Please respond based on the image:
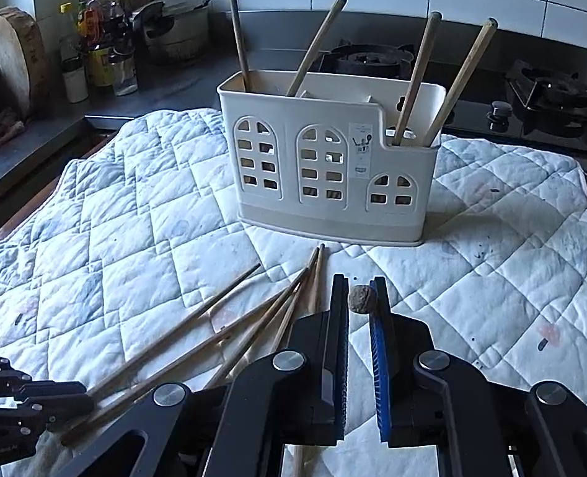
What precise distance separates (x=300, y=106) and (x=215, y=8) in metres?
0.972

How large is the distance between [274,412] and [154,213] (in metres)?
0.393

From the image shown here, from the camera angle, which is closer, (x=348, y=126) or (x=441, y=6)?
(x=348, y=126)

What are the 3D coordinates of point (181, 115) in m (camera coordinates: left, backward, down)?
(0.200, -0.622, -0.206)

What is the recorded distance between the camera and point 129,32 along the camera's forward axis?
77.9cm

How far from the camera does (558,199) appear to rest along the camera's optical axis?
385 mm

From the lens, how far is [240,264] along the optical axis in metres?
0.353

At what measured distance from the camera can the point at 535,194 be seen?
398mm

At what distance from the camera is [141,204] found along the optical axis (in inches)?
17.29

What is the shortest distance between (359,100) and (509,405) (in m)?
0.314

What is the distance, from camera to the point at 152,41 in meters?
0.893

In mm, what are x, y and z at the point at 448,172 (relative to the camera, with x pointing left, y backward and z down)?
(-193, -445, -81)

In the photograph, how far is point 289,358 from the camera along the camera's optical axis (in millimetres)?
80

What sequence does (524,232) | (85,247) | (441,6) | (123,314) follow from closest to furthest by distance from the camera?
(123,314)
(524,232)
(85,247)
(441,6)

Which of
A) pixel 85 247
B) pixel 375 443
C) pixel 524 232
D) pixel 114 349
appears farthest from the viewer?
pixel 85 247

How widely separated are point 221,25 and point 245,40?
0.093 meters

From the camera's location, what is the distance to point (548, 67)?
0.783 metres

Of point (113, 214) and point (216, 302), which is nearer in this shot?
point (216, 302)

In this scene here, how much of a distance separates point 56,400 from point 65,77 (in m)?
0.857

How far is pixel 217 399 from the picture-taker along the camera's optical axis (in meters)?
0.074

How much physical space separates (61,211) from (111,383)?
0.901 feet

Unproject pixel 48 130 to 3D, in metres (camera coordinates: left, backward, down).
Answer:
(0.566, -0.711, -0.217)

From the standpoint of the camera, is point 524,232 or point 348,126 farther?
point 524,232
